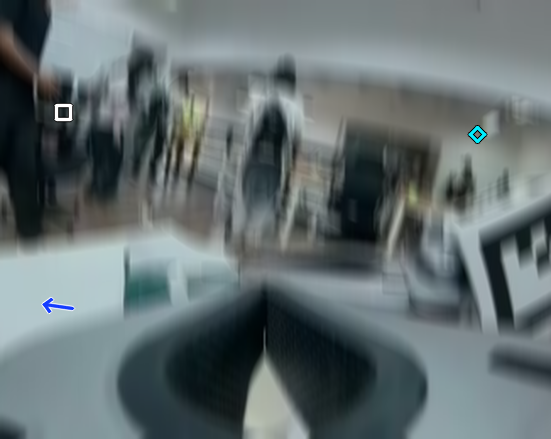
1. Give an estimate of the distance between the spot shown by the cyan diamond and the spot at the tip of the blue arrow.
6.55 meters
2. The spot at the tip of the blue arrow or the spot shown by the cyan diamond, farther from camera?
the spot shown by the cyan diamond
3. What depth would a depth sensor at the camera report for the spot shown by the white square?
2.67 meters
